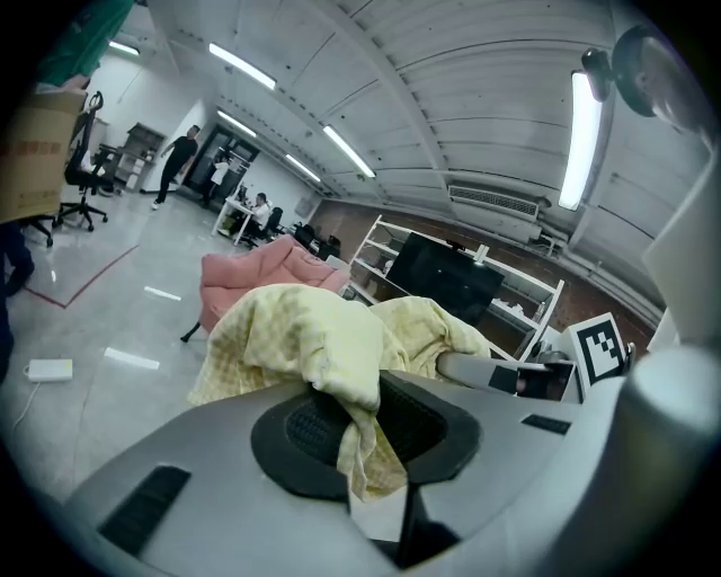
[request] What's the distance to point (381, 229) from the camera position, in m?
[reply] Depth: 3.814 m.
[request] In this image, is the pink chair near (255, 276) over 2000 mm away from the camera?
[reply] No
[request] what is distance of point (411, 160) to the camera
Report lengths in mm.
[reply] About 2371 mm from the camera.
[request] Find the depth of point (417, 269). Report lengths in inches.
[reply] Point (417, 269) sits about 79.1 in away.
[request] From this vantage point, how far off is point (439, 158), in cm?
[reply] Looks like 186.5 cm.
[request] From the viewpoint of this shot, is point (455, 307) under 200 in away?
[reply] Yes
